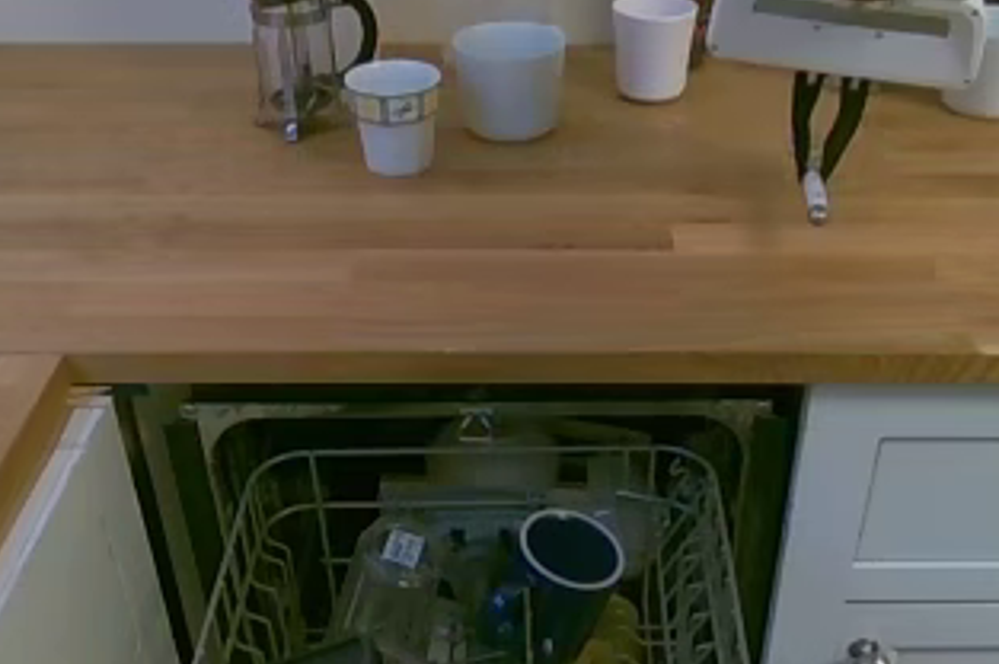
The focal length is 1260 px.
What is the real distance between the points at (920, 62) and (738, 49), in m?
0.131
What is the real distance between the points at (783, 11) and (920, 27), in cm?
9.8
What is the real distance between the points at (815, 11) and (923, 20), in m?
0.076
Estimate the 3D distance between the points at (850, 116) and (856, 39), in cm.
6.5
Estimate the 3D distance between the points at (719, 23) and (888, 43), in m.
0.122
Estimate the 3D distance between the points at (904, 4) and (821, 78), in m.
0.080
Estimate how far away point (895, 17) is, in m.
0.897
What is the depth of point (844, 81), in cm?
94.2
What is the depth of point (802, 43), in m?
0.920
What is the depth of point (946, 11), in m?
0.884
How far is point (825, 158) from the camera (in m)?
0.988
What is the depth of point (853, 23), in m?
0.904
